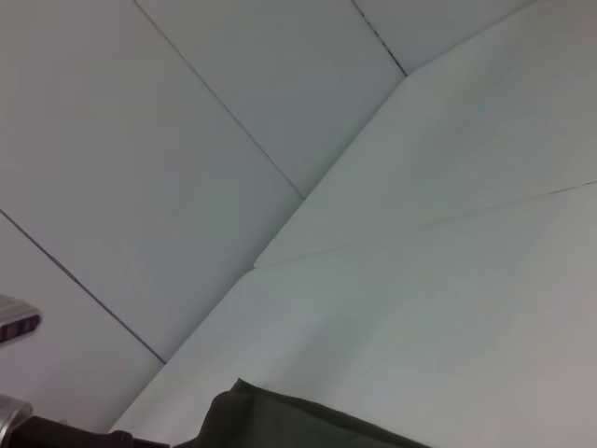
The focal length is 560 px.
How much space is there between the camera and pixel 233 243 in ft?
3.176

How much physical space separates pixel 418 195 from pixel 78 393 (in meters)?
0.549

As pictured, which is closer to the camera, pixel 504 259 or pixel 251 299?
pixel 504 259

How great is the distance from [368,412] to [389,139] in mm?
610

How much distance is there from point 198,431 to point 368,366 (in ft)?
0.752

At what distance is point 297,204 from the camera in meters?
1.048

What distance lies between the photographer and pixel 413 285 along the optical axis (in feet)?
1.741

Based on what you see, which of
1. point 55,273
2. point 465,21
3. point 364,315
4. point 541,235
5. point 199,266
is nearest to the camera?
point 541,235

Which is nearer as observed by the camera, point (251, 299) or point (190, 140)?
point (251, 299)

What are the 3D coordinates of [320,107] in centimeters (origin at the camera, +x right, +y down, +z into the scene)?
(3.2, -23.3, 110.0)

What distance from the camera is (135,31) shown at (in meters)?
0.919

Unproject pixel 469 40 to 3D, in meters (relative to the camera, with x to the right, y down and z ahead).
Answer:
(0.315, -0.355, 1.085)

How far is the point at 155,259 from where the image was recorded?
0.893 m

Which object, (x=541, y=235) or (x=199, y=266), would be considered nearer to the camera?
(x=541, y=235)

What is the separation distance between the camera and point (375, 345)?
49.4cm

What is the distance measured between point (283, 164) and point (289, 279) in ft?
1.076

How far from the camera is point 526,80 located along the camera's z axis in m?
0.736

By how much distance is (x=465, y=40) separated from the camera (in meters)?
1.102

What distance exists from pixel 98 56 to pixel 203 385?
1.749 ft

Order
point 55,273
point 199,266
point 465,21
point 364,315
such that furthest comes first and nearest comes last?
point 465,21 → point 199,266 → point 55,273 → point 364,315

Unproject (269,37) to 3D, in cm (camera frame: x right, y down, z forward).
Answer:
(-6.4, -35.1, 105.2)

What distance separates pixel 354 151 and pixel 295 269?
1.161ft

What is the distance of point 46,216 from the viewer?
81.7 cm
